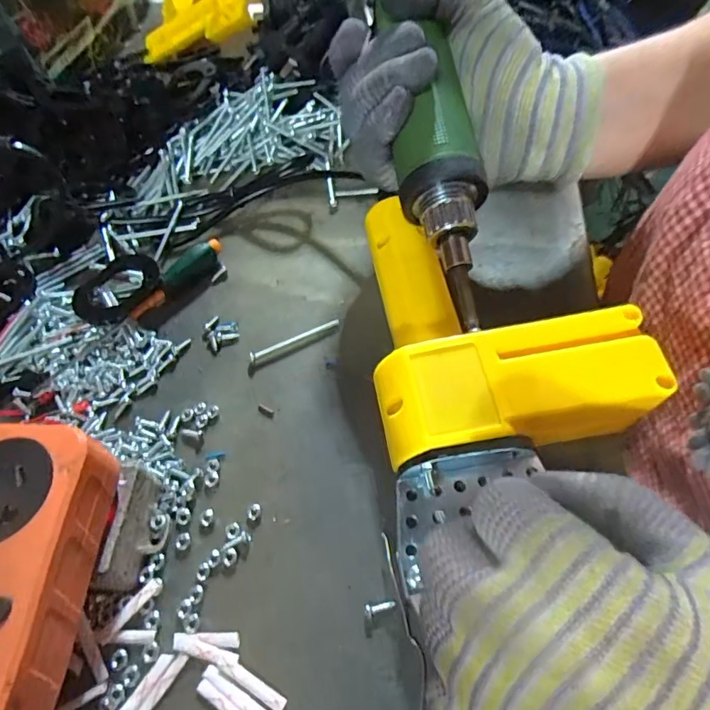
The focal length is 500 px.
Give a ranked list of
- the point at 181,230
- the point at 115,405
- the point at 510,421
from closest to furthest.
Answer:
the point at 510,421, the point at 115,405, the point at 181,230

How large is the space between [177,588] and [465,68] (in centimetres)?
28.4

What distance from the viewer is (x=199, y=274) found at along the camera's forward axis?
1.074 ft

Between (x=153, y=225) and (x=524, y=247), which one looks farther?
(x=153, y=225)

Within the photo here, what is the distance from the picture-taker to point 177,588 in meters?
0.21

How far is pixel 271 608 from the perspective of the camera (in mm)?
207

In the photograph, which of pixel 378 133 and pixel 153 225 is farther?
pixel 153 225

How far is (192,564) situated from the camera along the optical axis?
21.9 cm

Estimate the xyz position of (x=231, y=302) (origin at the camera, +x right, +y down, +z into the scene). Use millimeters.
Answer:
(-80, -33, 316)

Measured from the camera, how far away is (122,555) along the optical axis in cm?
20.2

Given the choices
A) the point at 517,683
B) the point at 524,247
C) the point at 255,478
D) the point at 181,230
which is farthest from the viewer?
the point at 181,230

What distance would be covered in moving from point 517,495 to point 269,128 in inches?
13.31

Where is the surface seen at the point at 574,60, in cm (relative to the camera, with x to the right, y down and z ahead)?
(11.1, -14.9, 26.3)

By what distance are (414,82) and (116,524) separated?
9.36 inches

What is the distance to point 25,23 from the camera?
41.9 centimetres

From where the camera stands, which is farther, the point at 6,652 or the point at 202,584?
the point at 202,584

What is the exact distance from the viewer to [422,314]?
0.24m

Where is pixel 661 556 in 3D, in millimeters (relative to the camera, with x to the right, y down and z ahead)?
(93, 62, 156)

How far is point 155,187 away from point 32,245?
0.333 ft

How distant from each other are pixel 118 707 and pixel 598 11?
2.010 feet

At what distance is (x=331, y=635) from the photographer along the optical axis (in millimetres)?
199

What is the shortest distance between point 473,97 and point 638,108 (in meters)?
0.08

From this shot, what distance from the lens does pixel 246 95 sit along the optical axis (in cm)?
40.8
